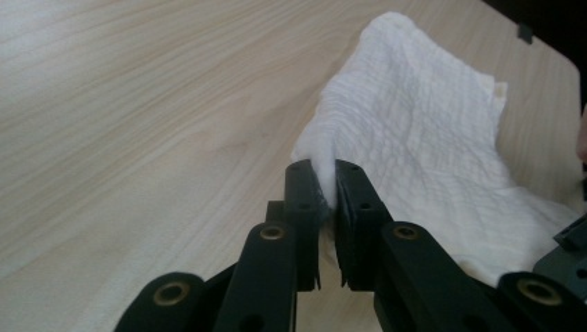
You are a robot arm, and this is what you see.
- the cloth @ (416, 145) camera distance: 8.3 in
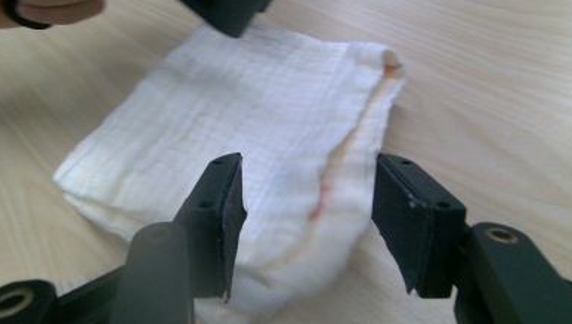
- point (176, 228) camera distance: 2.7 in
